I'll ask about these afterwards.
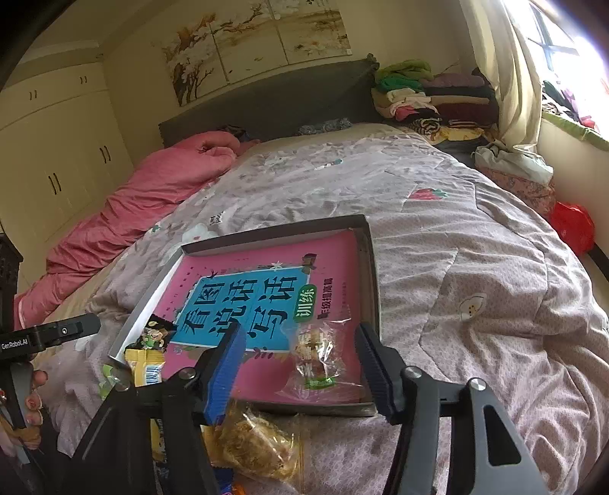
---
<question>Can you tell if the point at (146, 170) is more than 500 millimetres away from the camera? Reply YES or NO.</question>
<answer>YES.</answer>
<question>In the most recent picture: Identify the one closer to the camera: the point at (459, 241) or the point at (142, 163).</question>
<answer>The point at (459, 241).</answer>
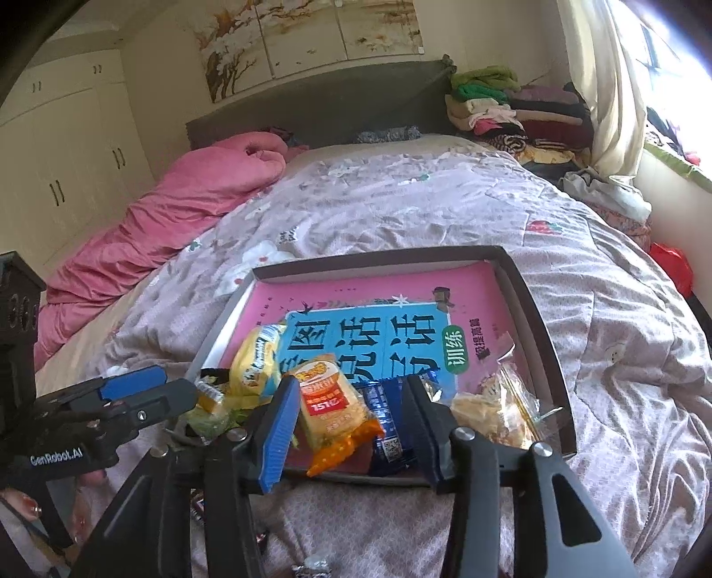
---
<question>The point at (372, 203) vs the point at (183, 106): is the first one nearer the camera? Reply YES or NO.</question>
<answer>YES.</answer>
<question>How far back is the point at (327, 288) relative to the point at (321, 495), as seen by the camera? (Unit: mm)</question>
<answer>About 167 millimetres.</answer>
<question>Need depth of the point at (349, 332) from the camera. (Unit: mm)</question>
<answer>About 255 millimetres.</answer>
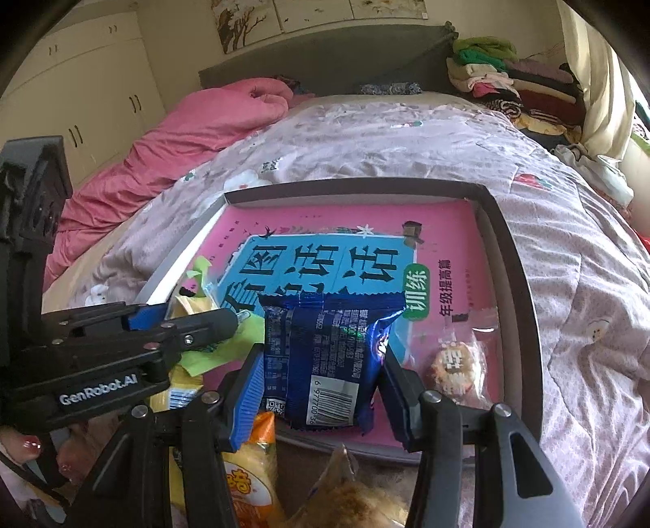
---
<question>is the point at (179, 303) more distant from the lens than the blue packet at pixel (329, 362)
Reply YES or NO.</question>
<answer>YES.</answer>
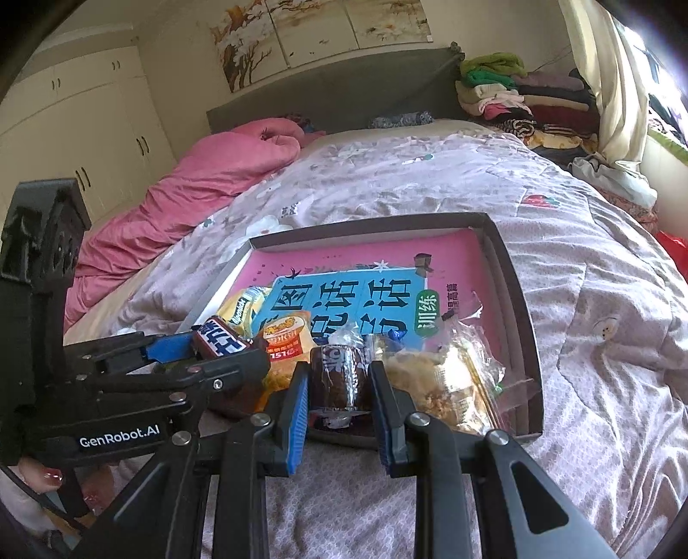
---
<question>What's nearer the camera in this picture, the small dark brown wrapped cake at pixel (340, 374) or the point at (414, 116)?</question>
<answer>The small dark brown wrapped cake at pixel (340, 374).</answer>
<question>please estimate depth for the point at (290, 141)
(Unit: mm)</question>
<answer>About 1001 millimetres.</answer>
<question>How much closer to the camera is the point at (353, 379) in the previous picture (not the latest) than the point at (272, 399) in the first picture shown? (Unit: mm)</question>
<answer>66 millimetres.</answer>
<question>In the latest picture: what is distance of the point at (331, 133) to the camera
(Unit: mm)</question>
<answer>About 1707 millimetres.</answer>
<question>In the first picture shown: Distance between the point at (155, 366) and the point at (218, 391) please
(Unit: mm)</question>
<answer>About 128 millimetres.</answer>
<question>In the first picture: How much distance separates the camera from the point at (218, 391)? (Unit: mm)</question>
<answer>About 71 millimetres.</answer>
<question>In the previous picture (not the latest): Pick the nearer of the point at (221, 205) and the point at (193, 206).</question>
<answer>The point at (221, 205).</answer>
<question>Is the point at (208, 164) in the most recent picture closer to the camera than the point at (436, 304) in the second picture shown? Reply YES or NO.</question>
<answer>NO.</answer>
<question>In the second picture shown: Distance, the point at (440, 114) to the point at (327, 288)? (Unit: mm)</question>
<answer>About 1889 millimetres.</answer>
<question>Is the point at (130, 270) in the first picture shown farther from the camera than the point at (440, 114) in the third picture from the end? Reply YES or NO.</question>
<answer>NO.</answer>
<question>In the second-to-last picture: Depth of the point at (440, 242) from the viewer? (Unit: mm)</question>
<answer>About 187 millimetres.</answer>
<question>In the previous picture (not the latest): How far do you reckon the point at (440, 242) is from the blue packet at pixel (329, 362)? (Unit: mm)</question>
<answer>About 145 millimetres.</answer>
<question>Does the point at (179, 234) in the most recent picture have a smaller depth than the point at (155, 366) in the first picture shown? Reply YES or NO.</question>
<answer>NO.</answer>
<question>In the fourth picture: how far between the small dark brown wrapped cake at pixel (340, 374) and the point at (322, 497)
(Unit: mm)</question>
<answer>About 91 millimetres.</answer>
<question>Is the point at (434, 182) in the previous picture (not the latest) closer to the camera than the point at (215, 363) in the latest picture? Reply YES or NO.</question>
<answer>NO.</answer>
